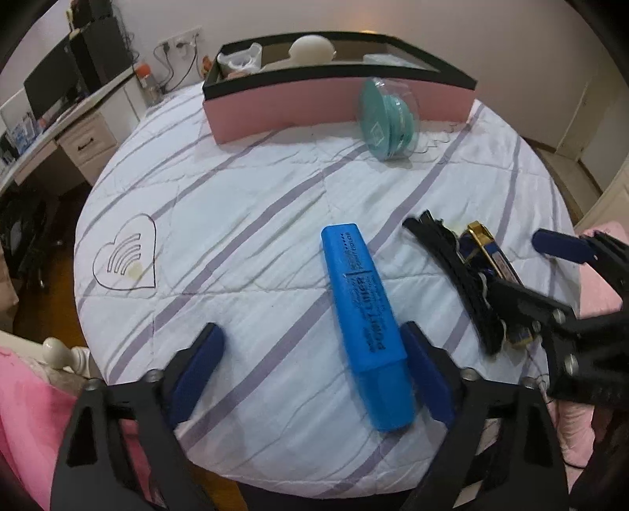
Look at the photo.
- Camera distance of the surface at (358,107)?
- It's roughly 18.6 centimeters from the lens.
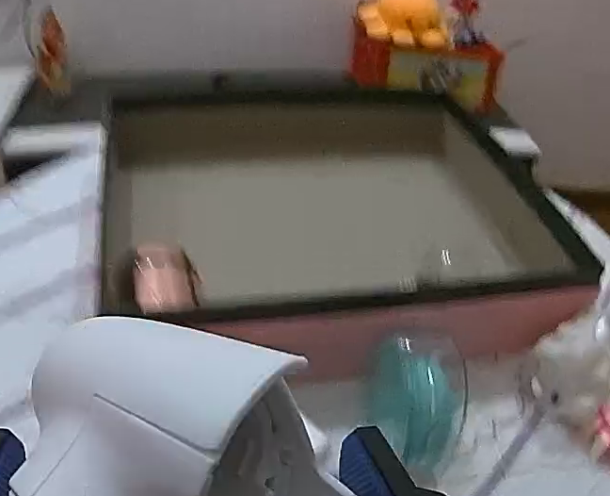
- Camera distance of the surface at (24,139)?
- It's roughly 106.7 centimeters from the lens.
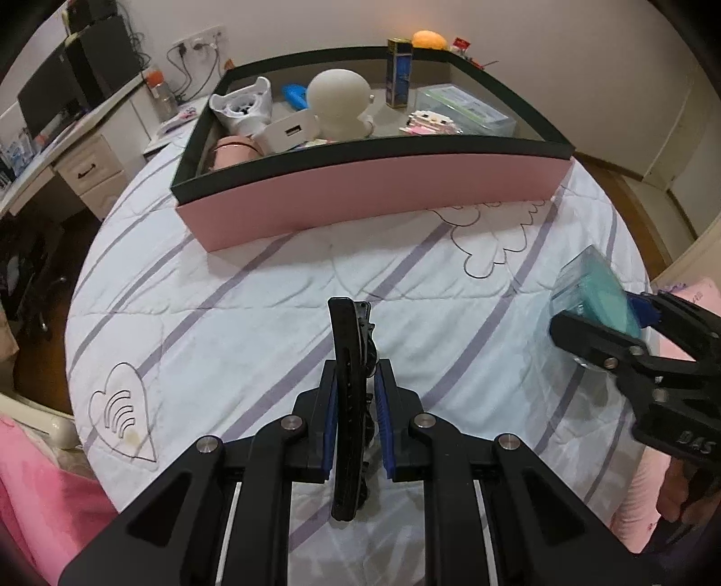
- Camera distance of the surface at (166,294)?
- It's roughly 15.2 centimeters from the lens.
